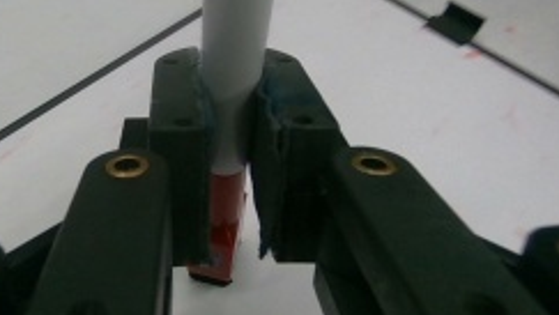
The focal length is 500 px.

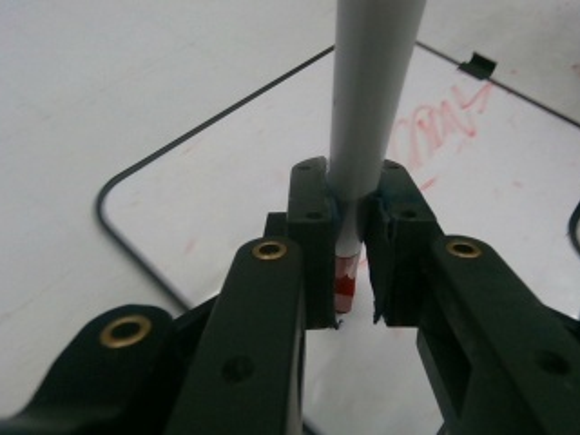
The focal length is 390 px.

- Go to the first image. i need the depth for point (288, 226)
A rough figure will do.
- ~85 millimeters.
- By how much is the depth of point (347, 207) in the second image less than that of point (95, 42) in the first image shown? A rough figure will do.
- 80 millimeters.
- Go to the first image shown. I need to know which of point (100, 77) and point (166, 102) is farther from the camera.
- Point (100, 77).
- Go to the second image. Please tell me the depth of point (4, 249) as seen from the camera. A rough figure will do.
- ~158 millimeters.
